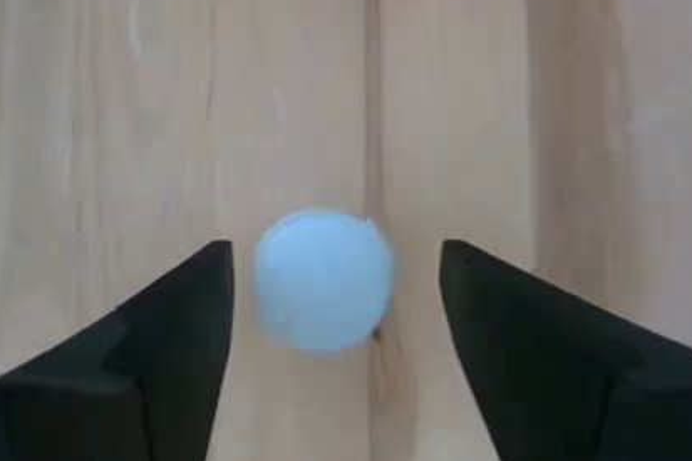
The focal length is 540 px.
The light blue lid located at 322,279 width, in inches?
1.0
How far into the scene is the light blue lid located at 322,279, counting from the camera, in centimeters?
9.9
